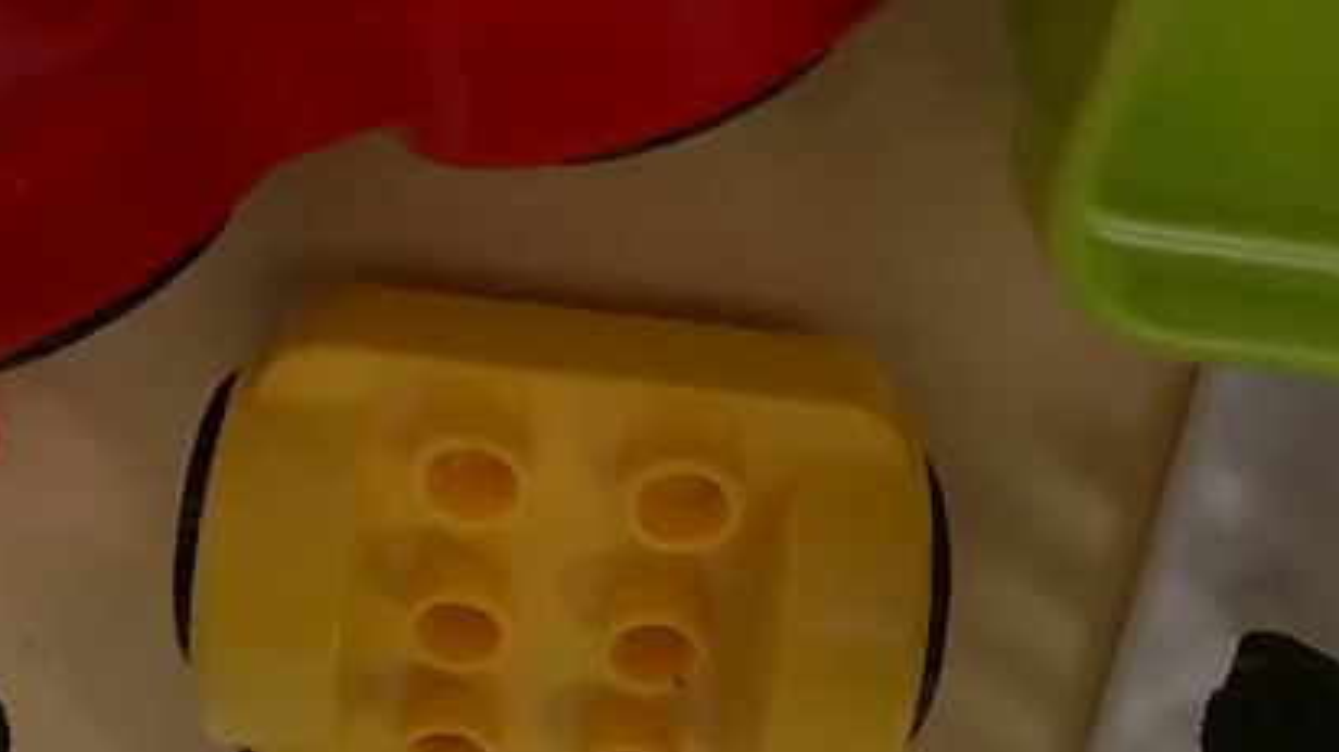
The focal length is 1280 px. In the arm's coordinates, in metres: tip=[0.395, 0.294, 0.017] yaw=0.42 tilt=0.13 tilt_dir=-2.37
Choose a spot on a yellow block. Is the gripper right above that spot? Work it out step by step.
Yellow block: pixel (568, 587)
Where the gripper would land: (609, 632)
Gap right in the image ≈ -0.003 m
Gap up in the image ≈ 0.003 m
Image right, in the arm's axes = (cos(yaw), sin(yaw)) = (cos(0.42), sin(0.42)) = (0.913, 0.408)
Image up, in the arm's axes = (-sin(yaw), cos(yaw)) = (-0.408, 0.913)
Move = gap right · image right + gap up · image up = -0.003 · (0.913, 0.408) + 0.003 · (-0.408, 0.913) = (-0.004, 0.002) m
Goal = tip + move = (0.395, 0.294) + (-0.004, 0.002) = (0.391, 0.296) m
Distance to move = √((-0.004)² + 0.002²) = 0.004 m
Lined up (within 0.02 m)? 0.004 < 0.02, so yes
